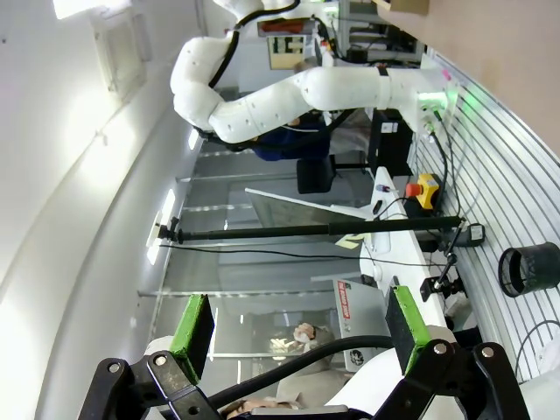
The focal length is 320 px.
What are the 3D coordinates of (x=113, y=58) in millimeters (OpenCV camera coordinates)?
(-1457, -1398, 2271)

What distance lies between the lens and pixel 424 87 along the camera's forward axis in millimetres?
724

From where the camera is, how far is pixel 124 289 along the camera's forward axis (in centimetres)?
247.2

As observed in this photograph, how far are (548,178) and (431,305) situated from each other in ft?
1.413

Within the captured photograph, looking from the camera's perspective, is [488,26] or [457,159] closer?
[488,26]

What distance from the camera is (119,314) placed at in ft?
7.618

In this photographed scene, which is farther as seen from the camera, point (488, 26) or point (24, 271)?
point (24, 271)

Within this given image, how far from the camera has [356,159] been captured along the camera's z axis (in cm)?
353.4

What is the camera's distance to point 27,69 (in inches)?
51.36

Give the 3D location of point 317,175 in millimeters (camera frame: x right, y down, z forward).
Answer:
(410, -469, 3472)

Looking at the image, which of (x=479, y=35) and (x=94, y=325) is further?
(x=94, y=325)

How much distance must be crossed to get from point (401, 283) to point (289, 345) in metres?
2.128

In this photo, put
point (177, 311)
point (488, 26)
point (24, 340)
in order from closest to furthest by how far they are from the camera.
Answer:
1. point (488, 26)
2. point (24, 340)
3. point (177, 311)

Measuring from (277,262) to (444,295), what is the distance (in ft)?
8.721

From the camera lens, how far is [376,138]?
2.232m

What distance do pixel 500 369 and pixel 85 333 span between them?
2414 mm

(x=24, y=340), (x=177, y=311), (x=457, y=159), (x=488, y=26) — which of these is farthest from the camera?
(x=177, y=311)

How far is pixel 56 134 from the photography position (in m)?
1.665

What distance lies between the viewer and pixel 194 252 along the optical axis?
3357 millimetres

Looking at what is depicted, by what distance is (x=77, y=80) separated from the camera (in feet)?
5.977

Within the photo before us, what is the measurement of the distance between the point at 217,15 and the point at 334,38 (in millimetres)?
3700

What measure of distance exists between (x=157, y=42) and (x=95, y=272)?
8.718ft

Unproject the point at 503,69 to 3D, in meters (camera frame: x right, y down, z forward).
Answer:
(0.313, -0.208, 0.331)
